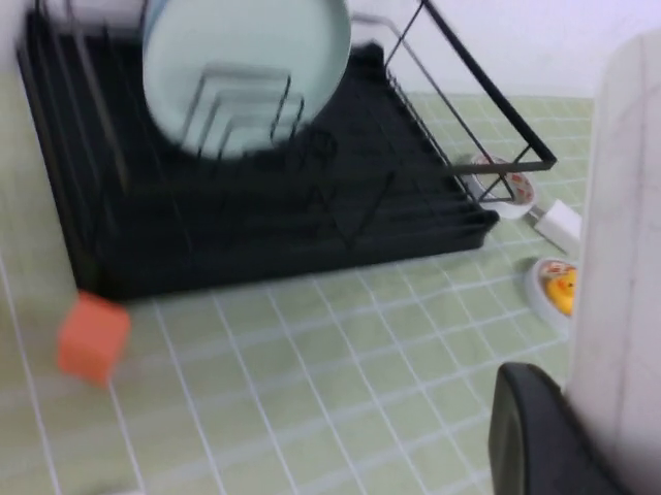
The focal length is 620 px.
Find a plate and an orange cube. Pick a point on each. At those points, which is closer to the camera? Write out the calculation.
Plate: at (248, 62), depth ~ 58.1 cm
Orange cube: at (92, 334), depth ~ 43.8 cm
Comparison: 43.8 < 58.1
Closer to the camera: orange cube
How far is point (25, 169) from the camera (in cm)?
56.4
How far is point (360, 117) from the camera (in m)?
0.782
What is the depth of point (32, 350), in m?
0.459
